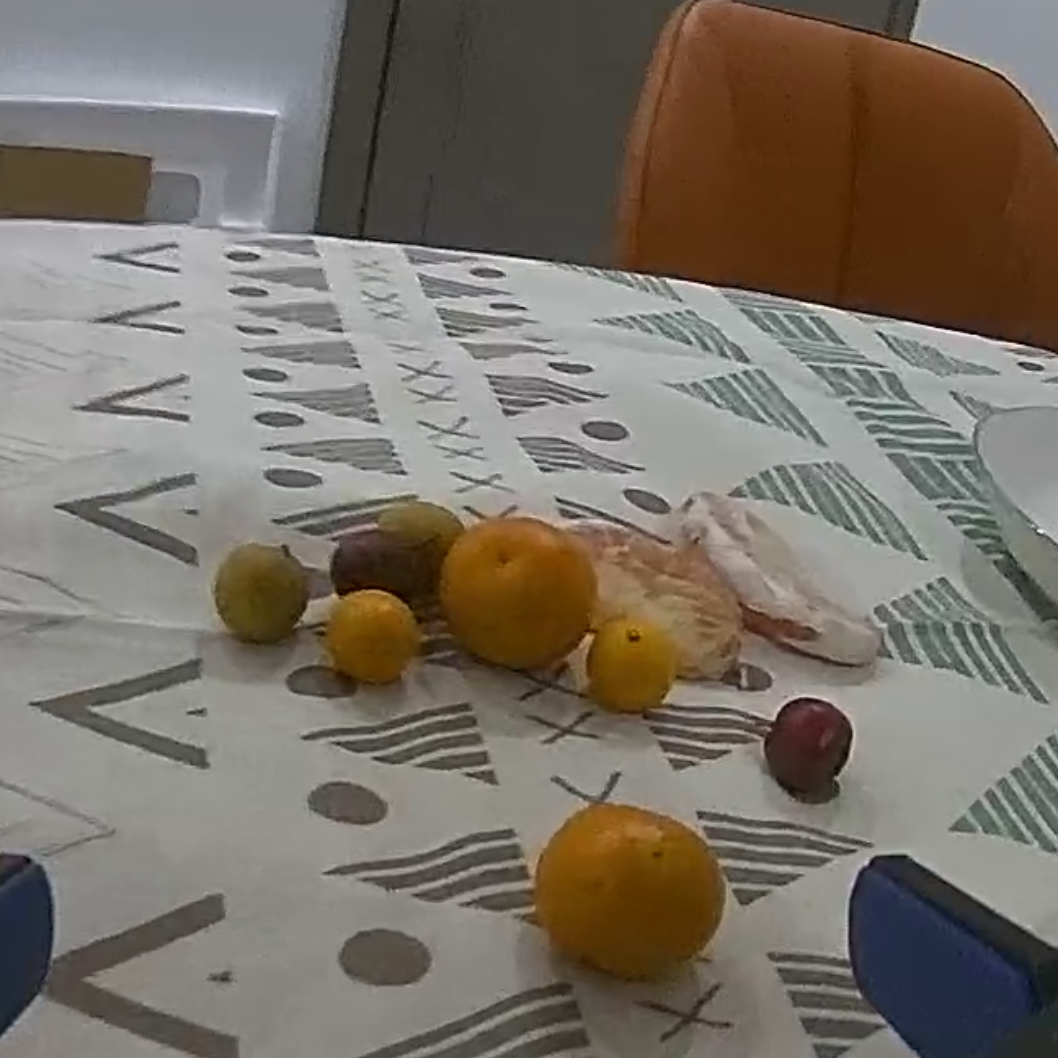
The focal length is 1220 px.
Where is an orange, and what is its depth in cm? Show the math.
Position in the image: (629, 884)
Edges: (539, 854), (717, 927)
Apparent size = √((717 − 539)² + (927 − 854)²) = 192 px
Real size ≈ 4.0 cm
Depth = focal length × real size / apparent size = 1220 × 4.0 / 192 = 25.4 cm
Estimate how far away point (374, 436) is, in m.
0.433
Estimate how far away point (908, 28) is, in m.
1.743
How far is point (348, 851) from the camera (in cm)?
26.5
